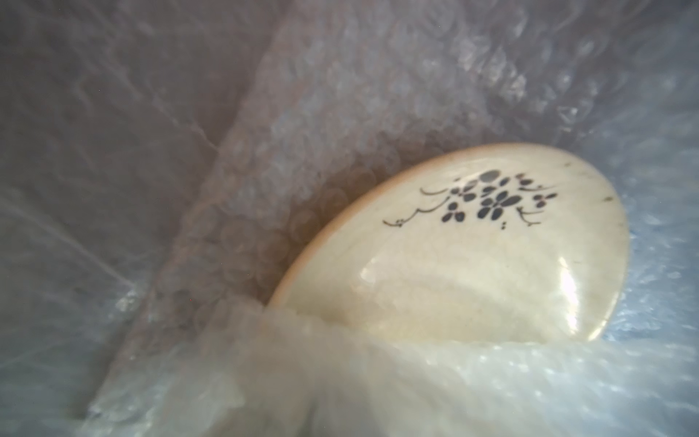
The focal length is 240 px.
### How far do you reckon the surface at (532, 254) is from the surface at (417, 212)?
77 millimetres

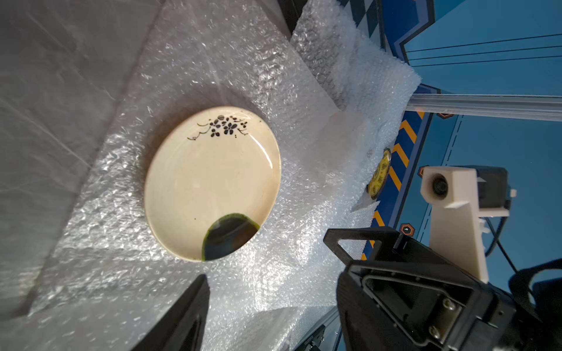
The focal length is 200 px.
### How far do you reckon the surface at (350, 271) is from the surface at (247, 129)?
157 millimetres

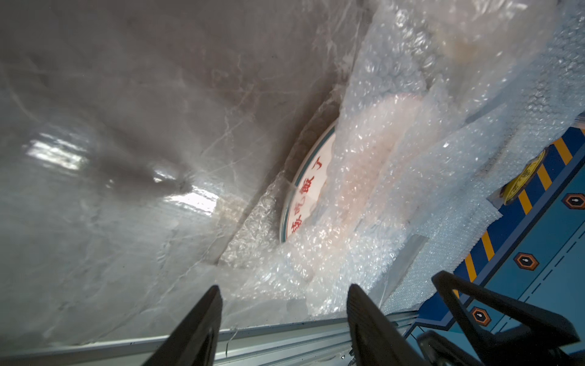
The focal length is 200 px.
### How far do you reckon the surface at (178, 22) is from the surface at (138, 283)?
138 millimetres

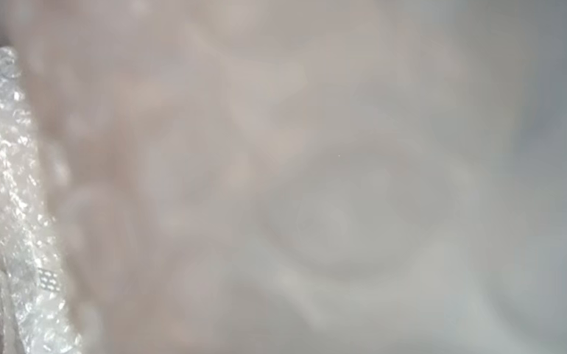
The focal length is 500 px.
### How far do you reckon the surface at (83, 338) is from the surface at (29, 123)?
117 millimetres

